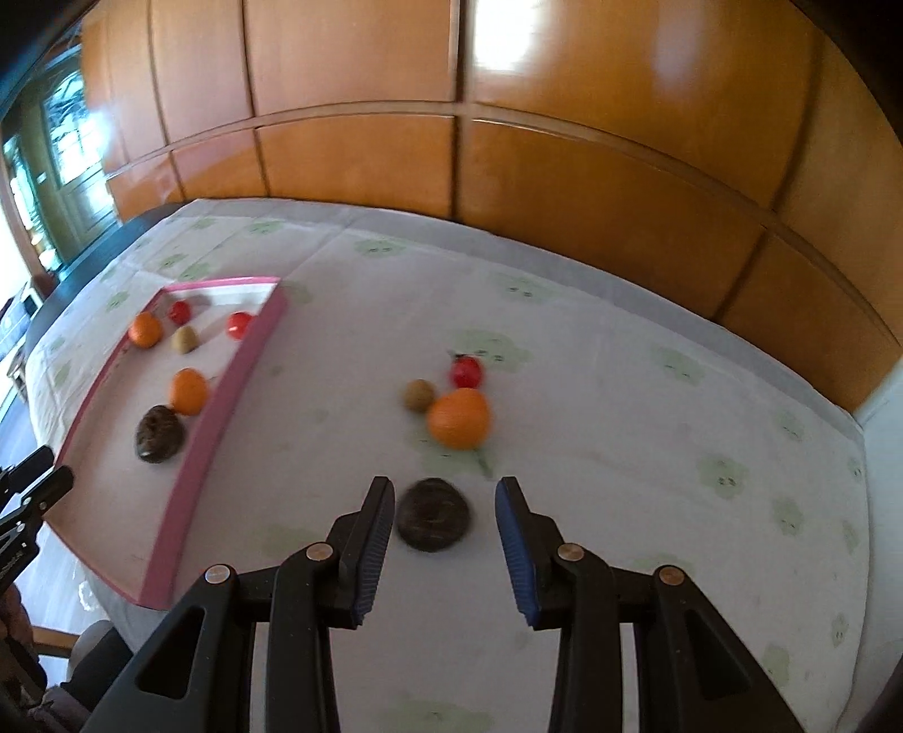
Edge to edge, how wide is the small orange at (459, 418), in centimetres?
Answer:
~4.0 cm
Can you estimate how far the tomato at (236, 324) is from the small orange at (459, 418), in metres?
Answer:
~0.212 m
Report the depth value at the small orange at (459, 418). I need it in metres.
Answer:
~0.211 m
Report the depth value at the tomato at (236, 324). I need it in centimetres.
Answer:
~26.1 cm
